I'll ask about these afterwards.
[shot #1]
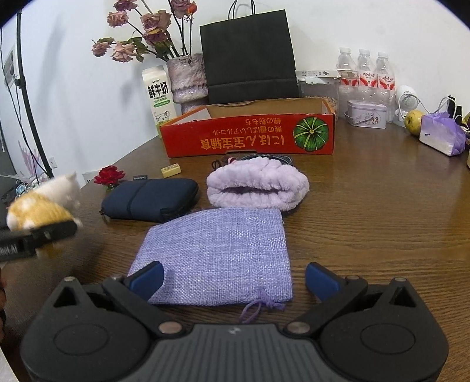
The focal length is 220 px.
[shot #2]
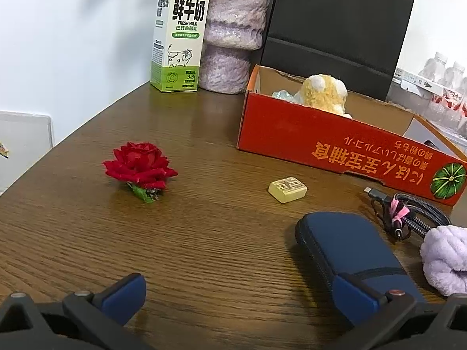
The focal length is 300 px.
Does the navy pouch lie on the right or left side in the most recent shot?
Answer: right
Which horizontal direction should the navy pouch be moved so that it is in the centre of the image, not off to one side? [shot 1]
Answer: right
